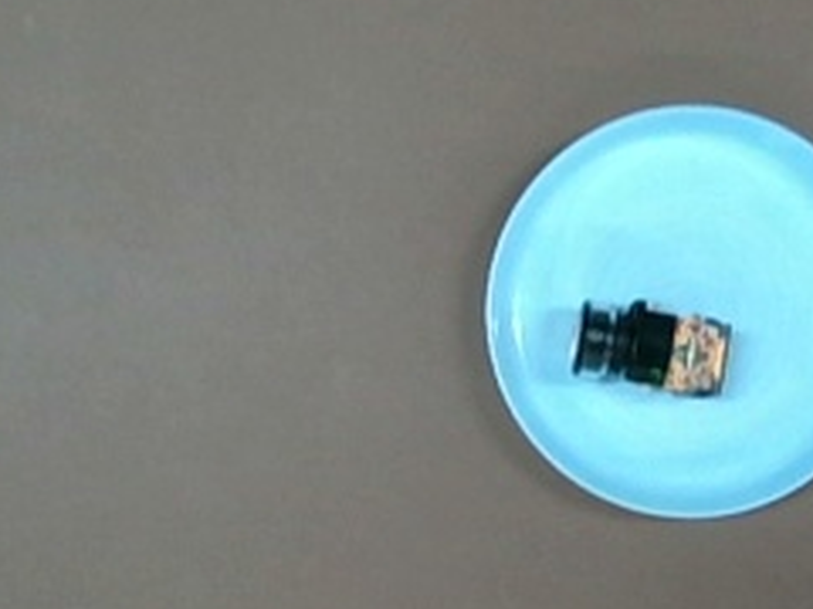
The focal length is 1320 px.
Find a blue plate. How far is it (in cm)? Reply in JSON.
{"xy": [699, 211], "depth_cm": 60.4}
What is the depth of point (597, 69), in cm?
60.3
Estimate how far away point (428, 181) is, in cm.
60.1
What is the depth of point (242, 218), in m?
0.60
